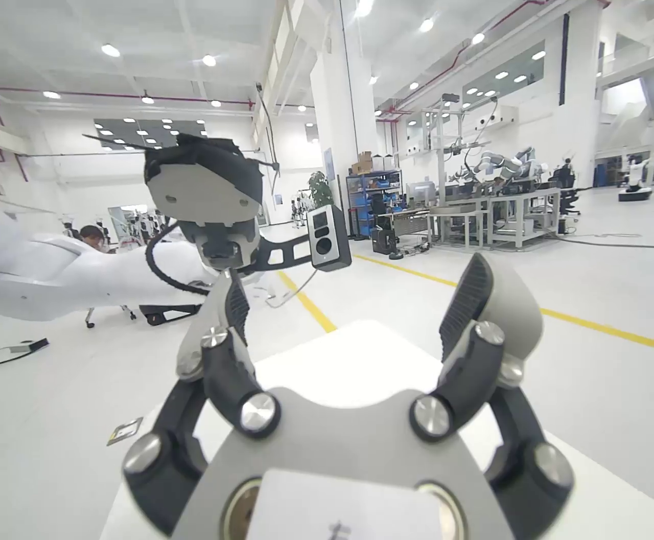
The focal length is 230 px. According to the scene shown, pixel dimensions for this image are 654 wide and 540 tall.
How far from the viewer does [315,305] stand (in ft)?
8.321

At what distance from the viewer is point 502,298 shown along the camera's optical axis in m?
0.077

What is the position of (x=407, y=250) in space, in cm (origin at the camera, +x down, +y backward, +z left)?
(-3.5, -405.9, -107.7)

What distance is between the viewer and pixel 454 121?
4518mm

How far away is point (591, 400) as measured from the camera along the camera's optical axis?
3.527ft

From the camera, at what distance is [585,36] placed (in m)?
4.179

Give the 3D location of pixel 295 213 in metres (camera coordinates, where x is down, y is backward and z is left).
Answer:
(-1.150, -6.685, 1.519)

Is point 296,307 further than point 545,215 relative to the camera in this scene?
No

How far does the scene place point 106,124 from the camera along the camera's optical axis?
5581 mm

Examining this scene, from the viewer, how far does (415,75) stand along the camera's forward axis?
565.8cm

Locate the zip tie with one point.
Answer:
(127,144)

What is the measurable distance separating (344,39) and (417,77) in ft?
7.129

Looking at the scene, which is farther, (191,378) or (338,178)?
(338,178)

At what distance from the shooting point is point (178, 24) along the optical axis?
13.729 feet

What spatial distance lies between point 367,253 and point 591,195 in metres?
5.054

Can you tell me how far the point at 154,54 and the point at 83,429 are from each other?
6.531 m

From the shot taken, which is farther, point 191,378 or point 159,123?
point 159,123

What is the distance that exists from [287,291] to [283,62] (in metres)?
5.177
